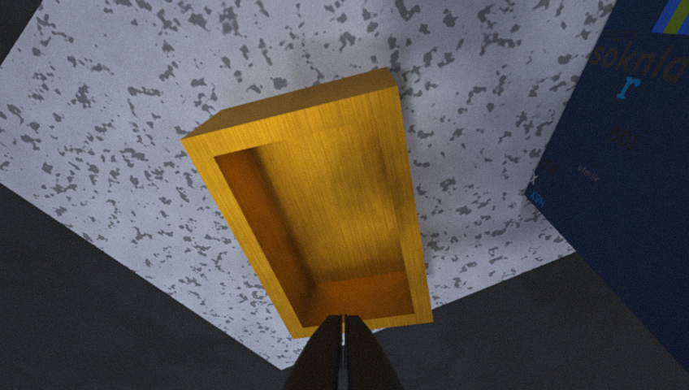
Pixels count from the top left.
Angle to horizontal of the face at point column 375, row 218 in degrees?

0

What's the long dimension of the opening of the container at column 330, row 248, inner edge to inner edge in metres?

0.101

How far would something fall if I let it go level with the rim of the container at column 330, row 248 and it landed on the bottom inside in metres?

0.029

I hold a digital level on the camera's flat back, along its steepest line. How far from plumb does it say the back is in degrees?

58

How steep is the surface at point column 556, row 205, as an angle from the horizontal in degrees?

90

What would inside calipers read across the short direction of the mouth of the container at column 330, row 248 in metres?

0.059

